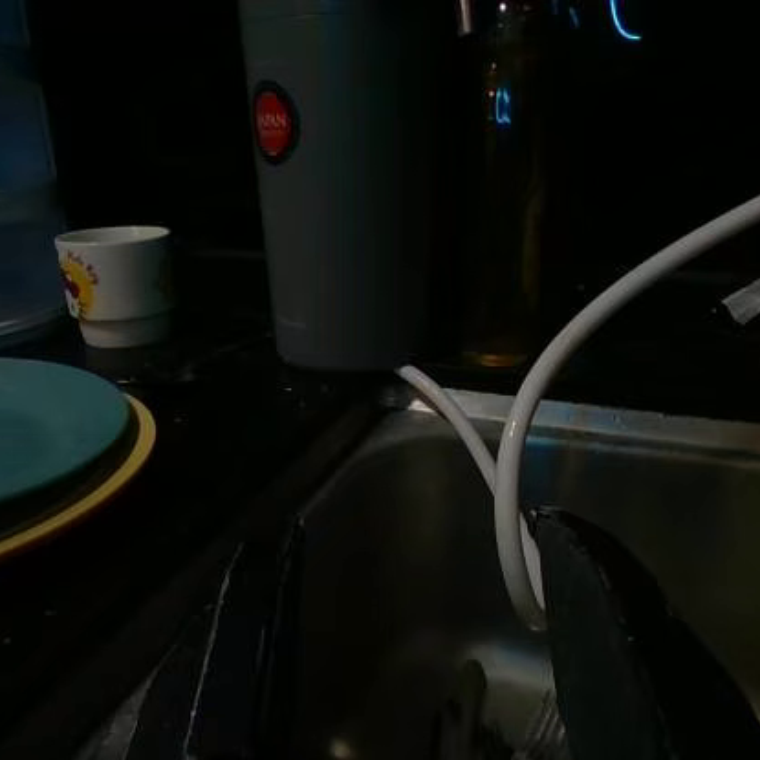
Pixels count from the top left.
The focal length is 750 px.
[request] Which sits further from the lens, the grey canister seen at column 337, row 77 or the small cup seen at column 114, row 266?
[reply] The small cup.
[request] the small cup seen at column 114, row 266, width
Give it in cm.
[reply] Roughly 7.4 cm.
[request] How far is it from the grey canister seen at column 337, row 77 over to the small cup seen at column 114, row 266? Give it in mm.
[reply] Roughly 215 mm.
